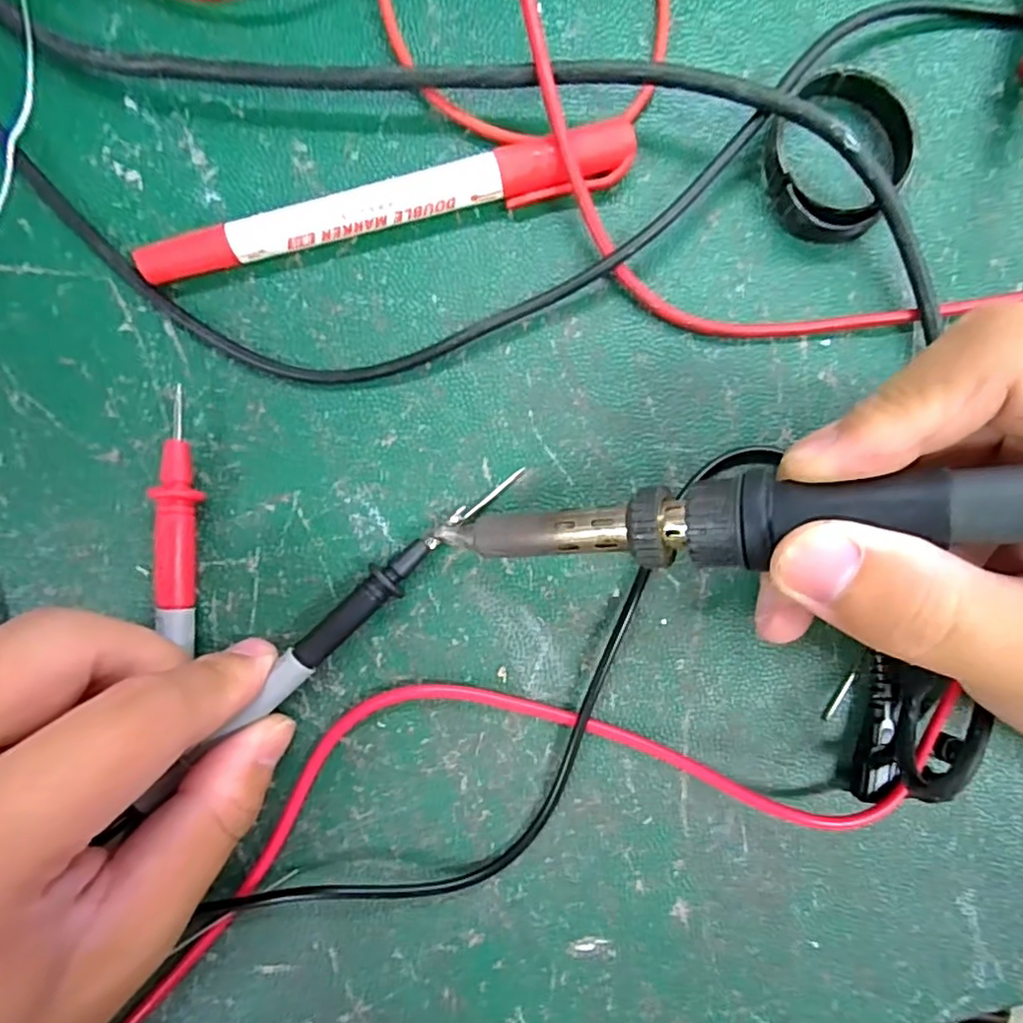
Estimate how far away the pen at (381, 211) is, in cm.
17.4
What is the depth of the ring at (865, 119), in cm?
18.3
